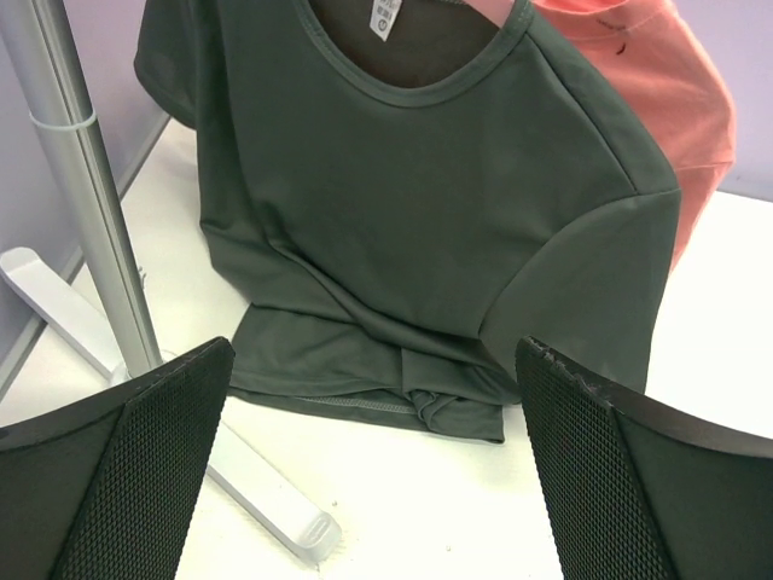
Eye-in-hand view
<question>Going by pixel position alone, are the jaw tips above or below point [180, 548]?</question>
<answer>above</answer>
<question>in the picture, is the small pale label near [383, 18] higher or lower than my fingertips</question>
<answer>higher</answer>
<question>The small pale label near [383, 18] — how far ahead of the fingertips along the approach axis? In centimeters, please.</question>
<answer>25</answer>
